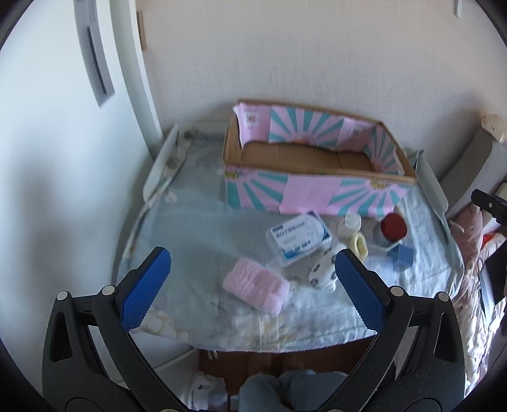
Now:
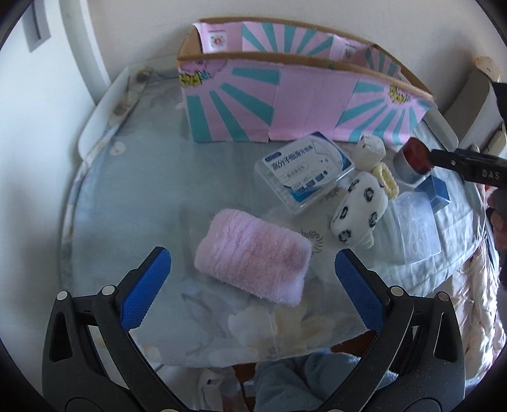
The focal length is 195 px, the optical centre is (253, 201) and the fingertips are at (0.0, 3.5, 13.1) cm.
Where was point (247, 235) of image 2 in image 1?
[254, 274]
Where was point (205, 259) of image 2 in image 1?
[230, 284]
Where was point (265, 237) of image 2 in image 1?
[263, 277]
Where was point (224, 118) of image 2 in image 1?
[250, 196]
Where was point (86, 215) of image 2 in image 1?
[146, 241]
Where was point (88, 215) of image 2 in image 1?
[148, 242]
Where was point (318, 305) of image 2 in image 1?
[291, 321]
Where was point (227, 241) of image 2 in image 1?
[243, 276]
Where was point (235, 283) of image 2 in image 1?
[244, 299]
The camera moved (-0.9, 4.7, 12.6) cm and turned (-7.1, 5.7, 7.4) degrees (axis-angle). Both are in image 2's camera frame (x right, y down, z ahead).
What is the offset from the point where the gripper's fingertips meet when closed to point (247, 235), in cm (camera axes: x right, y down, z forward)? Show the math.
Same point in image 1: (254, 274)
Lens distortion: too large to triangulate
Depth by eye ≈ 16.7 cm
Right of the camera = (x - centre x) * depth / focal length = (247 - 253) * 16.7 / 195 = -0.5 cm
Down from the camera = (y - centre y) * depth / focal length = (235 - 201) * 16.7 / 195 = 2.9 cm
Offset = (right, down, depth) - fingertips = (-0.5, 2.9, 16.7) - (0.0, 3.5, 13.1) = (-0.5, -0.6, 3.6) cm
Between the fingers? no
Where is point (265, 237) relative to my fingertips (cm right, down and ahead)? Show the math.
Same point in image 1: (263, 277)
Lens distortion: too large to triangulate
Depth by eye ≈ 16.8 cm
Right of the camera = (x - centre x) * depth / focal length = (265 - 253) * 16.8 / 195 = 1.0 cm
Down from the camera = (y - centre y) * depth / focal length = (237 - 201) * 16.8 / 195 = 3.1 cm
Offset = (right, down, depth) - fingertips = (1.0, 3.1, 16.8) - (0.0, 3.5, 13.1) = (1.0, -0.4, 3.7) cm
Between the fingers? no
